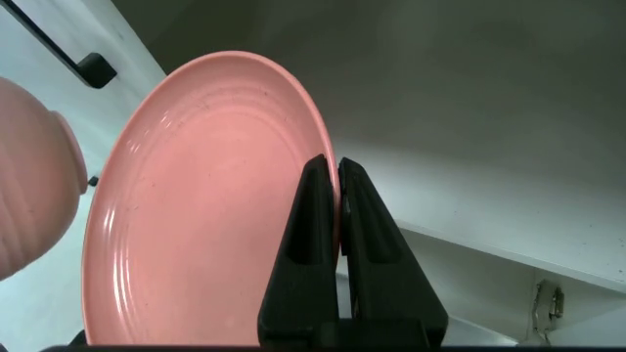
What's the camera depth reading for the spot at 467,271?
A) 813 mm B) 305 mm C) 187 mm D) 498 mm
-> D
what's the real distance the spot at 299,307 to the spot at 147,277
A) 144 mm B) 34 mm C) 70 mm
-> A
Give me the range from the camera to the spot at 228,92.
A) 158 mm B) 100 mm C) 63 mm
-> A
Camera-wise, the spot at 147,277 or the spot at 553,14, which is closer?
A) the spot at 147,277 B) the spot at 553,14
-> A
